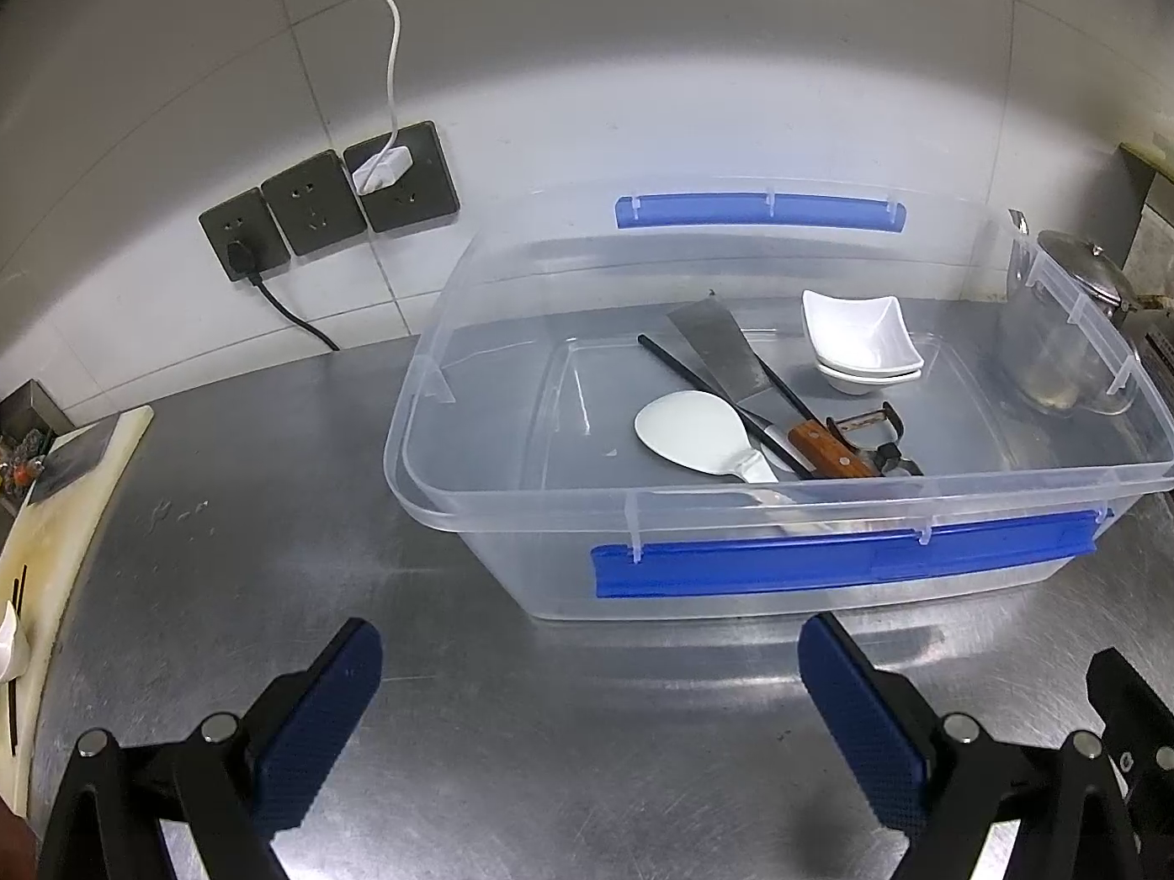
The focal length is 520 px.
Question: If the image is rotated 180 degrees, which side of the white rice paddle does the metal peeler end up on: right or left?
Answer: Left

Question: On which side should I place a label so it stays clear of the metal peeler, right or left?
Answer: Left

